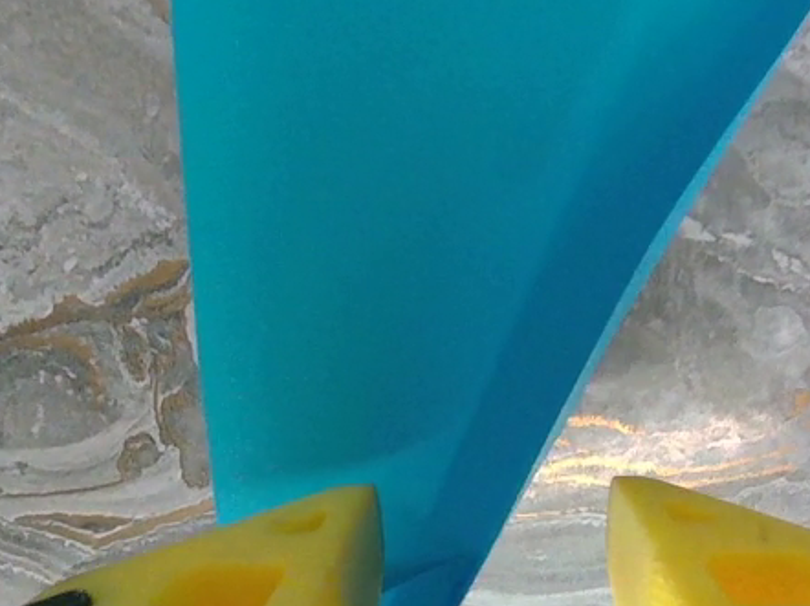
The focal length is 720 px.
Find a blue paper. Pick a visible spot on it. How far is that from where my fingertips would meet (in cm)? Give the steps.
Where the fingertips would meet: pixel (498, 516), depth ≈ 9.3 cm
Blue paper: pixel (460, 108), depth ≈ 11.0 cm
Ahead = object depth - fingertip depth = 11.0 - 9.3 = 1.7 cm
Right of the fingertips ≈ -0.6 cm
Down from the fingertips ≈ -5.7 cm
Distance = sqrt(ahead^2 + right^2 + down^2) = sqrt(1.7^2 + (-0.6)^2 + (-5.7)^2) = 6.0 cm
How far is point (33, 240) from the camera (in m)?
0.12
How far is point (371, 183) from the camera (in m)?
0.11
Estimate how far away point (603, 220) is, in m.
0.11
